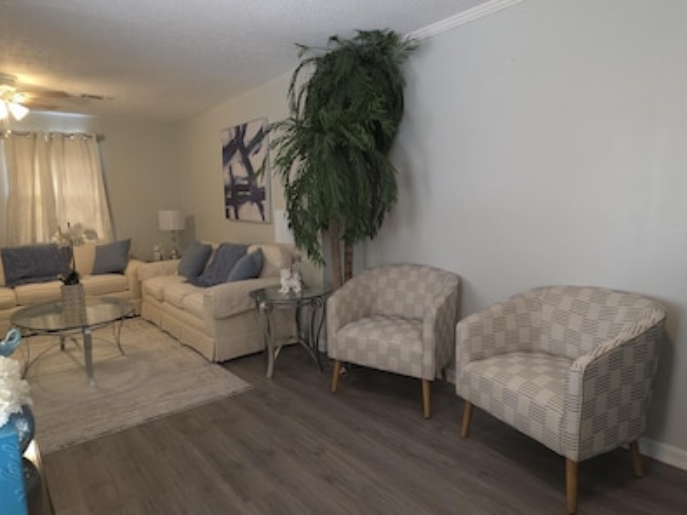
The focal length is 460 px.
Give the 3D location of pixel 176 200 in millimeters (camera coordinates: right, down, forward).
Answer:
(-2282, -771, 6208)

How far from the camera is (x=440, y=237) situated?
3122mm

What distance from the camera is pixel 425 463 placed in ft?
7.43

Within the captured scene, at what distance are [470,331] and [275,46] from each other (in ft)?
7.52

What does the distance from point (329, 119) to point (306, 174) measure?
0.38 meters

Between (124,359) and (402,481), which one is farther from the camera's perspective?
(124,359)

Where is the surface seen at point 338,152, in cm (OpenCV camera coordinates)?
(-4, -67, 295)

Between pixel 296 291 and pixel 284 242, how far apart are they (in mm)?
649

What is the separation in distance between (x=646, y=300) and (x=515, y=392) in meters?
0.73

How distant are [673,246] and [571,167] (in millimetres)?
597

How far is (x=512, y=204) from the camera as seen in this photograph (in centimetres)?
272

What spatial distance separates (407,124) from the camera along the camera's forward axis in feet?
10.6

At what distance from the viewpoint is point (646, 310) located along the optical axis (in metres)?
2.10

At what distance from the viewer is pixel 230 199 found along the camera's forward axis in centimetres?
501

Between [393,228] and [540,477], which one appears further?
[393,228]

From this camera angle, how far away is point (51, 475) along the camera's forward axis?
217 centimetres

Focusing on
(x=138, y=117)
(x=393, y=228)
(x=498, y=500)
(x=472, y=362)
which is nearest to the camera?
(x=498, y=500)

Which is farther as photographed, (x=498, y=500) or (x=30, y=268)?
(x=30, y=268)

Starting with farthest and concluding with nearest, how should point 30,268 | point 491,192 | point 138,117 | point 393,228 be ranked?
point 138,117 → point 30,268 → point 393,228 → point 491,192

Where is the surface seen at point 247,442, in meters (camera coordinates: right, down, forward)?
(-0.52, 1.00, 2.47)

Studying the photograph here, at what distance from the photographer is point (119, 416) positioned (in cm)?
276

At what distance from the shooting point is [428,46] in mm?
3017

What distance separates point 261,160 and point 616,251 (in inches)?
122
